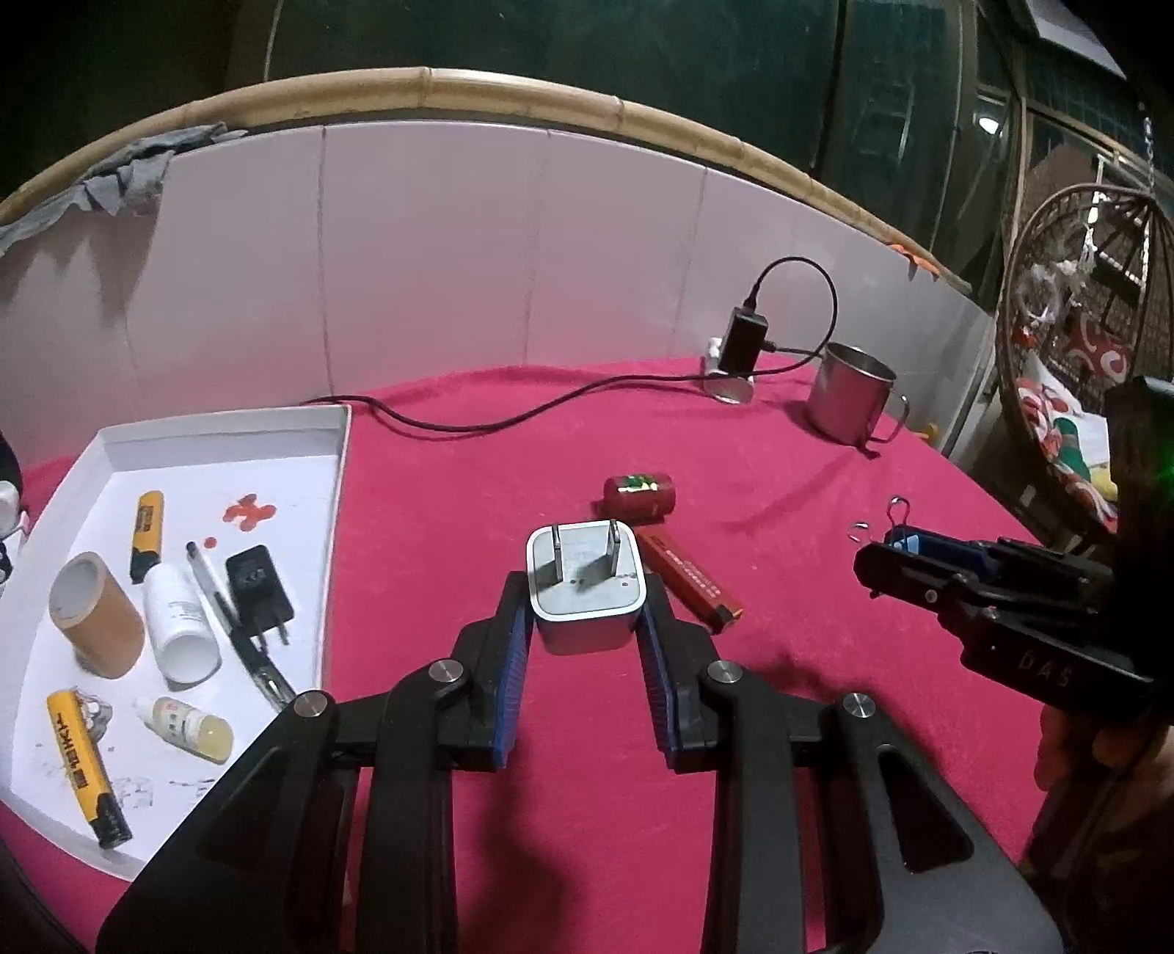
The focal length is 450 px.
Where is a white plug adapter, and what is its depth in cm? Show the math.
Position in the image: (585, 571)
Endpoints: (529, 593), (644, 579)
Size in the image = sqrt((644 - 529)**2 + (593 - 579)**2) = 116 px
True size ~ 2.7 cm
Distance = focal length * true size / size in the image = 450 * 2.7 / 116 = 10.5 cm
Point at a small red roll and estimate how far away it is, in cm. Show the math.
Position in the image: (633, 498)
Endpoints: (603, 498), (676, 498)
Size in the image = 676 - 603 = 73 px
True size ~ 4.8 cm
Distance = focal length * true size / size in the image = 450 * 4.8 / 73 = 29.6 cm
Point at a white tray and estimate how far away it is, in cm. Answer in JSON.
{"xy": [283, 455], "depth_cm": 28.6}
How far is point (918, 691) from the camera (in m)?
0.201
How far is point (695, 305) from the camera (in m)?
0.515
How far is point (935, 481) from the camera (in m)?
0.403
